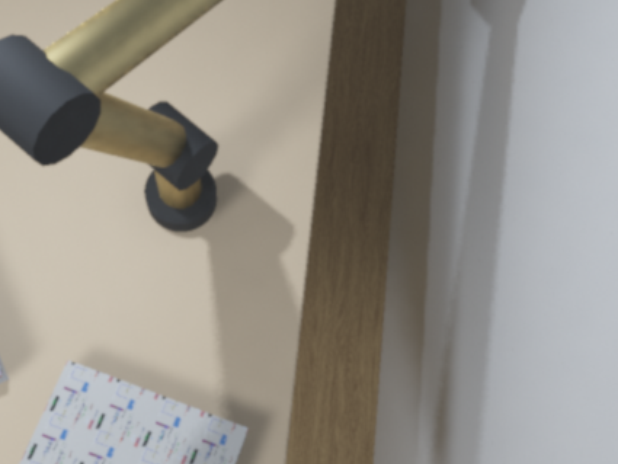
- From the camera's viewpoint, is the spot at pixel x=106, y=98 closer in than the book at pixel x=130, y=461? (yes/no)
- yes
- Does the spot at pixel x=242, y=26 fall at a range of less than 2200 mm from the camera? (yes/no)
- yes
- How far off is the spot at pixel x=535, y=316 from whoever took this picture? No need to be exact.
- ~793 mm
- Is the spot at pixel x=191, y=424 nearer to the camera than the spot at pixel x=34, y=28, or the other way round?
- the spot at pixel x=191, y=424
